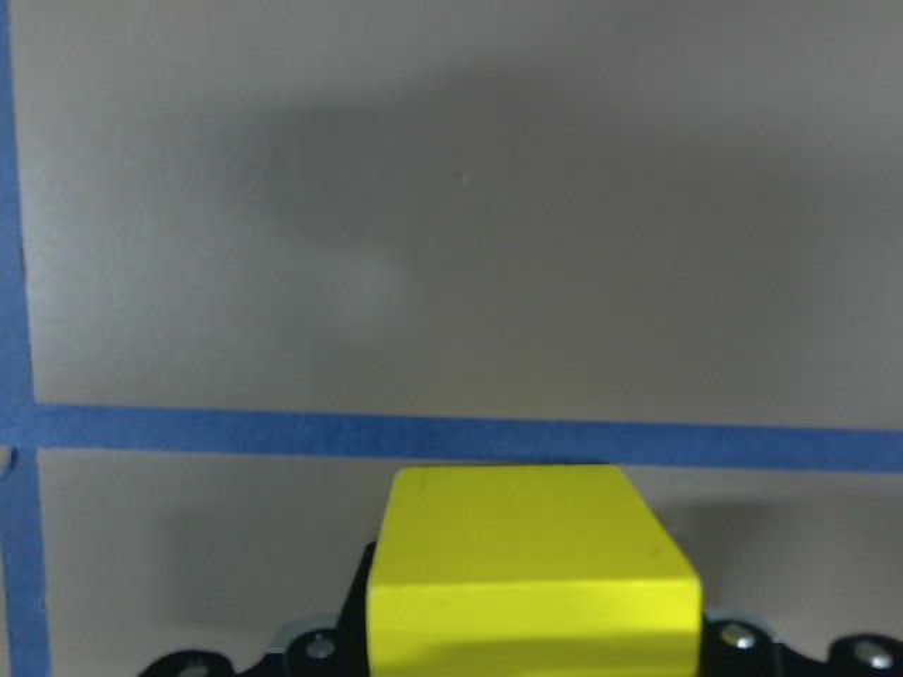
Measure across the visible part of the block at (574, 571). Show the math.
Physical span ≈ 5.1 cm
Edge pixels: (371, 571), (693, 571)
Span in pixels = 693 - 371 = 322 px
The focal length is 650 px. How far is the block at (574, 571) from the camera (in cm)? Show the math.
Depth = focal length × physical span / span in pixels = 650 × 5.1 / 322 = 10.3 cm
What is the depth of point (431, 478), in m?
0.141
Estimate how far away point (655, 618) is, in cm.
10.0
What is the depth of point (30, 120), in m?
0.136
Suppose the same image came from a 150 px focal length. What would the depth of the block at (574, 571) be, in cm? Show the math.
Depth = focal length × physical span / span in pixels = 150 × 5.1 / 322 = 2.4 cm
